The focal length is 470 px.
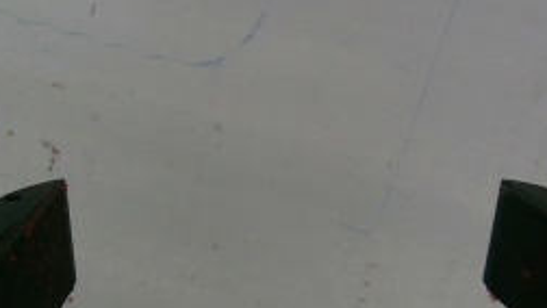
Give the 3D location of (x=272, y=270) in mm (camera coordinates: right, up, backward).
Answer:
(-1, -60, -240)

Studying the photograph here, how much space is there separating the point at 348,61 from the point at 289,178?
6.0 cm

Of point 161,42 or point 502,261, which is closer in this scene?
point 502,261

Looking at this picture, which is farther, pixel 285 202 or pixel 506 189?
pixel 285 202

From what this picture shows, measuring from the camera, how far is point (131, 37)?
8.70 inches

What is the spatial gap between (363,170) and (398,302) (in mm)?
71

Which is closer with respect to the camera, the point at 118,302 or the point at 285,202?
the point at 285,202

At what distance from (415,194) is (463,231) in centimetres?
2.9

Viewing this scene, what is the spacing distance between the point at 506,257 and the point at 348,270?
0.491 ft

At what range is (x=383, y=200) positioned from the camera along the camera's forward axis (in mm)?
227

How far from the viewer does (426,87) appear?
0.214 metres

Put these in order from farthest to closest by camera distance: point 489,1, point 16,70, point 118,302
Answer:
1. point 118,302
2. point 16,70
3. point 489,1

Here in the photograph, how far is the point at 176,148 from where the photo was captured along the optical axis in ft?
0.758

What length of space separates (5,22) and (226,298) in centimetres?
17.9

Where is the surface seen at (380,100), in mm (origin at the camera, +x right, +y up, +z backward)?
(47, 24, -217)

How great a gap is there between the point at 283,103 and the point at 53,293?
0.153 meters

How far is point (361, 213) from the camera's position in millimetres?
229

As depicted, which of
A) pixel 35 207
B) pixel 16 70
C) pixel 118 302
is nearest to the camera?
pixel 35 207

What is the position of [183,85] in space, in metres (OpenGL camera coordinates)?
(-0.043, 0.032, -0.224)

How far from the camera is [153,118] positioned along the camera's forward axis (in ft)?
0.750

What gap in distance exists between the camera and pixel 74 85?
0.229m

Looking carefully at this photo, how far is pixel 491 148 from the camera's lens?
0.713 ft

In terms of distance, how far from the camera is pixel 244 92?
22.2cm
